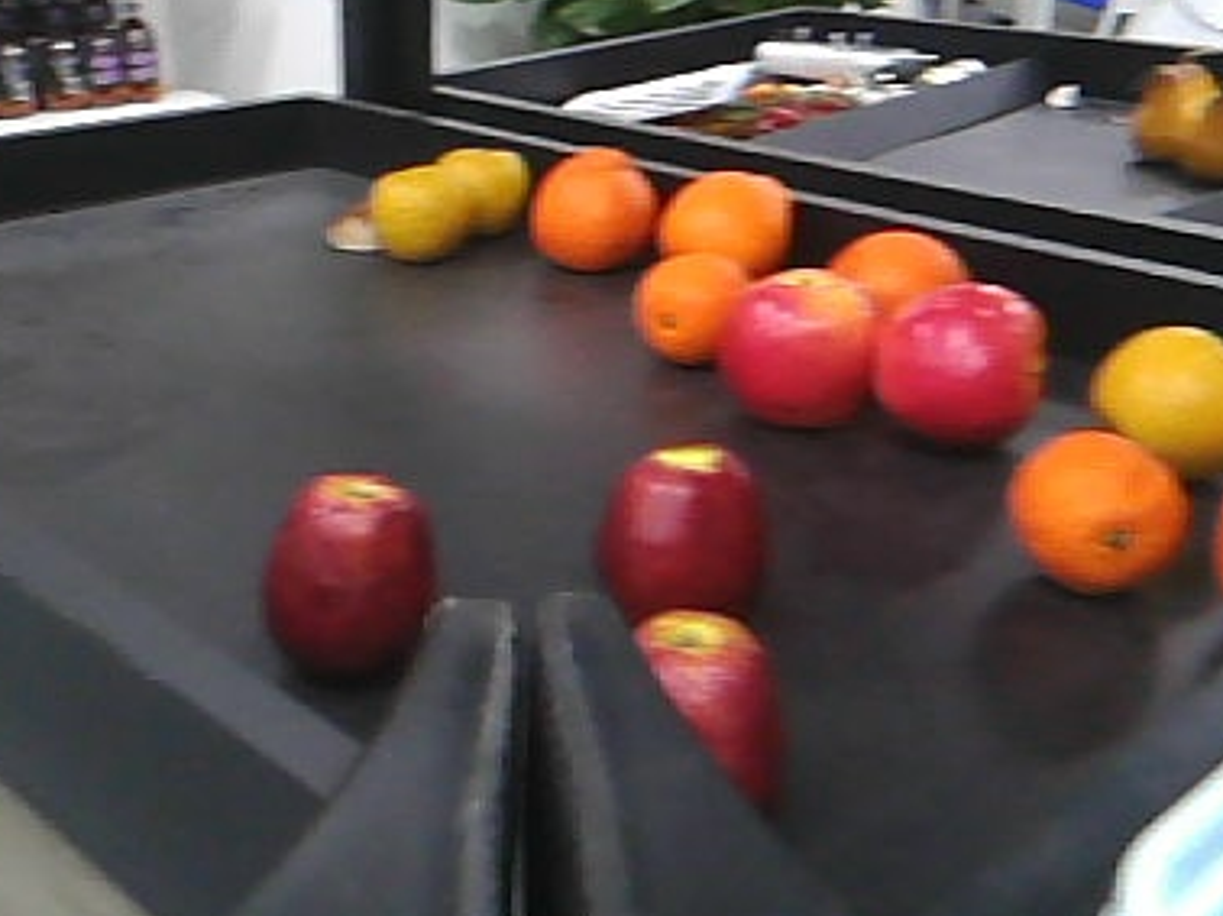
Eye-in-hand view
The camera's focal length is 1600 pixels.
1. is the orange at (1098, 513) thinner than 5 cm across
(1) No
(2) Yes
1
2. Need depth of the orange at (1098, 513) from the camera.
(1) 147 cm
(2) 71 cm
2
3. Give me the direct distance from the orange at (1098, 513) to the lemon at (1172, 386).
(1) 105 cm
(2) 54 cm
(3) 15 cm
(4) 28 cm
3
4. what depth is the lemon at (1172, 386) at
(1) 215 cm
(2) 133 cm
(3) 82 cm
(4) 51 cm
3
